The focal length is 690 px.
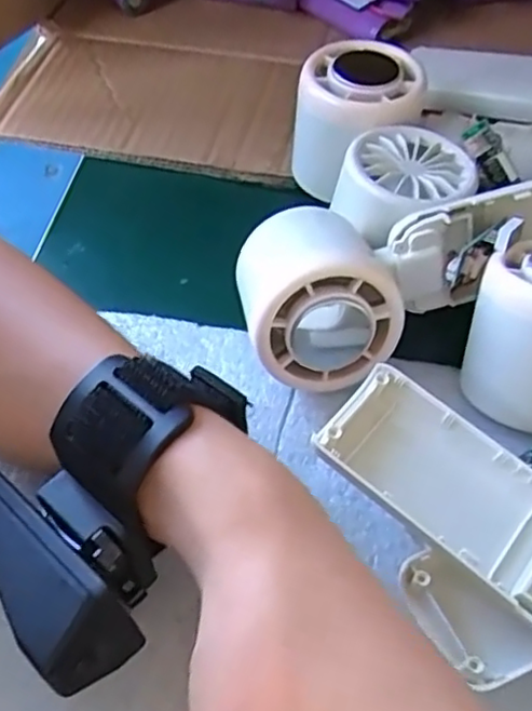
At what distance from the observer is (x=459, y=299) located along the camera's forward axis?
0.29 m

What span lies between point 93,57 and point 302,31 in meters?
0.13

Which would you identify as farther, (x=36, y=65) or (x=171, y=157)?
(x=36, y=65)

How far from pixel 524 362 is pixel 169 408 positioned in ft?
0.43

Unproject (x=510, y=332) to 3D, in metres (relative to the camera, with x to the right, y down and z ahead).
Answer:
(0.083, -0.007, 0.246)

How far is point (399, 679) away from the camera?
0.457 feet

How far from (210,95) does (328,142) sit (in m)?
0.12

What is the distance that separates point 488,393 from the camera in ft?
0.87

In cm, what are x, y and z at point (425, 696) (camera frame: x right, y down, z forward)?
(3.2, 6.8, 13.8)

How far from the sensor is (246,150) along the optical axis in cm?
36.9

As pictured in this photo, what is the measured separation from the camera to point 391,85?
0.31m

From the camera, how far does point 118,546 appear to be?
0.623ft

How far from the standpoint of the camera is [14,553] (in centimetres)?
19.3

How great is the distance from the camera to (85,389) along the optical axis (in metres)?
0.19

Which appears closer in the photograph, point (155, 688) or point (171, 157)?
point (155, 688)

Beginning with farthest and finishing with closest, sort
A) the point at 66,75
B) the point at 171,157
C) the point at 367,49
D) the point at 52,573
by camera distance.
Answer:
the point at 66,75 > the point at 171,157 > the point at 367,49 > the point at 52,573

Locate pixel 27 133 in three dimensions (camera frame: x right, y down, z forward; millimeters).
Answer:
(-132, -121, 377)

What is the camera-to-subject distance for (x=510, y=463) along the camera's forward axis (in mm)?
227

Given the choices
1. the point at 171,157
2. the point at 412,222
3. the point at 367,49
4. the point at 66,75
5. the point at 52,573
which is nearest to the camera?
the point at 52,573

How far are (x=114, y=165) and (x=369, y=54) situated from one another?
141 mm

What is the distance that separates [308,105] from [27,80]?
19.1 centimetres

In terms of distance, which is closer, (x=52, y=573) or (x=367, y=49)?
(x=52, y=573)

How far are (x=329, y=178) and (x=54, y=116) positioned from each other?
0.545 ft
